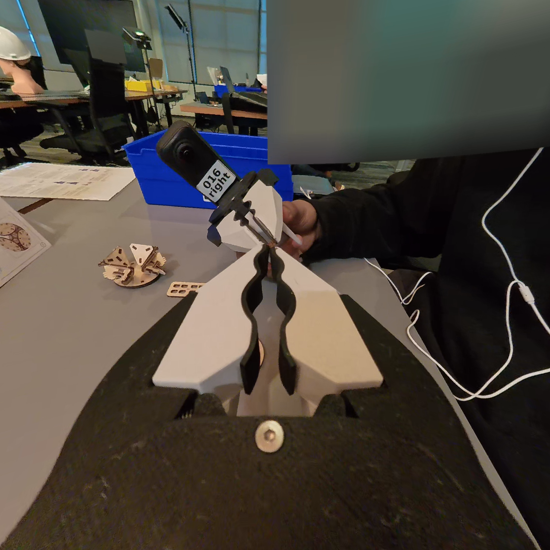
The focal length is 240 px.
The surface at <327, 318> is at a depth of nine centimetres.
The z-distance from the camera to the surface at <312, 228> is thirty-one centimetres.
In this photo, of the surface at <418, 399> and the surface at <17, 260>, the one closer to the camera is the surface at <418, 399>.
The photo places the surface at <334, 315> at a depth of nine centimetres.
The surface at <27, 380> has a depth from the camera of nineteen centimetres.
